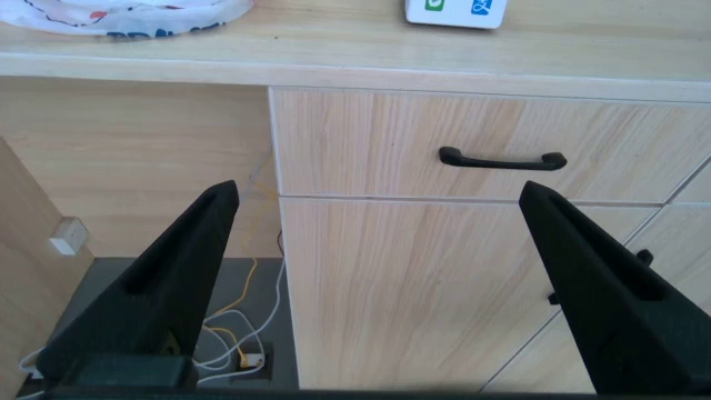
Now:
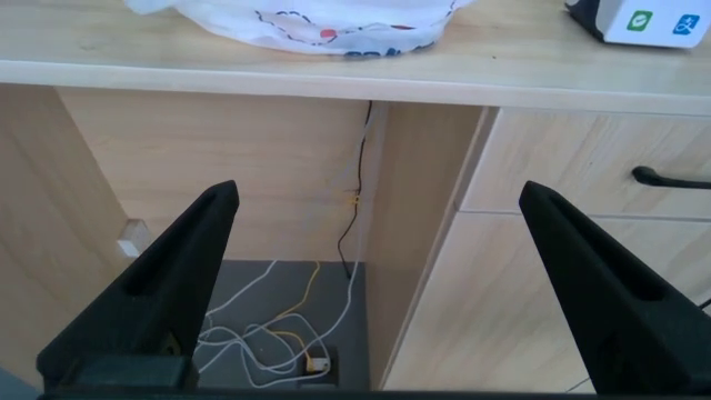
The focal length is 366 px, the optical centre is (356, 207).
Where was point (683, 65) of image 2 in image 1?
[477, 47]
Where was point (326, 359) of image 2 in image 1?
[260, 354]
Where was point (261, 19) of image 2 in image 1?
out of view
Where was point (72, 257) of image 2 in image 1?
out of view
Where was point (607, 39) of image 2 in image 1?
[410, 19]
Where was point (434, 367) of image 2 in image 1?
[338, 359]
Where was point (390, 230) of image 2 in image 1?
hidden
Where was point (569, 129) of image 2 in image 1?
[350, 108]
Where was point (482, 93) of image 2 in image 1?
[241, 72]
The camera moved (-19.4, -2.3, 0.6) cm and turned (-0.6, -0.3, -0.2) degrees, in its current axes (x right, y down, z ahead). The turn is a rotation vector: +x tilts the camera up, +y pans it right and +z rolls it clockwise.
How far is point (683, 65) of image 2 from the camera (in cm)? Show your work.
Match in image 1: (477, 47)
Lens distortion: small
With the camera's turn undone = (477, 47) rotated by (0.6, 0.3, 0.2) degrees = (480, 43)
Disparity in x = 480 - 683 = -203 px
Pixels from centre = 480 - 356 = 124 px
Depth = (focal length × move right - pixels from centre × move ahead) / disparity = (366 × (-19.4) - 124 × 0.6) / (-203) = (-7100.4 - 74.4) / (-203) = -7174.8 / (-203) = 35.3 cm
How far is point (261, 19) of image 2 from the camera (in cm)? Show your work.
Match in image 1: out of view, so can't triangulate
Depth by eye ≈ 27.1 cm
